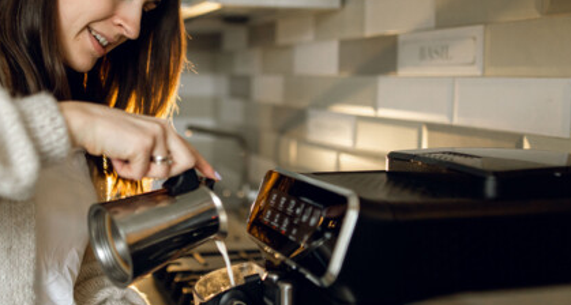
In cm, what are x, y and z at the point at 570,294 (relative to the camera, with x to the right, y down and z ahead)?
(39, 20, 99)

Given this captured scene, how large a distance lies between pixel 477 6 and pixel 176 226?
75 centimetres

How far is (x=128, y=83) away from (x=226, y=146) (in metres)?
1.50

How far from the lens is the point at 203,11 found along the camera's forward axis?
1.82 meters

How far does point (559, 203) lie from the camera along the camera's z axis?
0.66 meters

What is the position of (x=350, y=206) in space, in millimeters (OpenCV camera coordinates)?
(55, 46, 599)

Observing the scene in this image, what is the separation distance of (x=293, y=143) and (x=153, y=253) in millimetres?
1442

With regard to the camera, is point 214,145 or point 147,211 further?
point 214,145

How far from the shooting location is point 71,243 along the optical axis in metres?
0.98

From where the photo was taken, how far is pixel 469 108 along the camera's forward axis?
1250 millimetres

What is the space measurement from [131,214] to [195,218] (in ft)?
0.24

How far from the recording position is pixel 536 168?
0.66 meters

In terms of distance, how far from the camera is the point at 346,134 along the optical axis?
176 cm

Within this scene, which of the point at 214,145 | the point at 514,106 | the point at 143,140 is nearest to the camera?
the point at 143,140

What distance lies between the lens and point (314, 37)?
6.35 feet

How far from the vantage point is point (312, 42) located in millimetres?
1945

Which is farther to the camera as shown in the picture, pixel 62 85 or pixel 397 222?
pixel 62 85

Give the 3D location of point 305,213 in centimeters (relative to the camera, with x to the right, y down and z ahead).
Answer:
(2, 6, 67)

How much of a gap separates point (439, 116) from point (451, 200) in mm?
740

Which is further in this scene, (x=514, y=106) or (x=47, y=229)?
(x=514, y=106)

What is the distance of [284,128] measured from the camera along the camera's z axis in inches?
86.5

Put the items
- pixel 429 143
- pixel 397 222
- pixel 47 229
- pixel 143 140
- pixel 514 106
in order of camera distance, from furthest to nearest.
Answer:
pixel 429 143
pixel 514 106
pixel 47 229
pixel 143 140
pixel 397 222

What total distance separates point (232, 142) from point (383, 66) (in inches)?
47.7
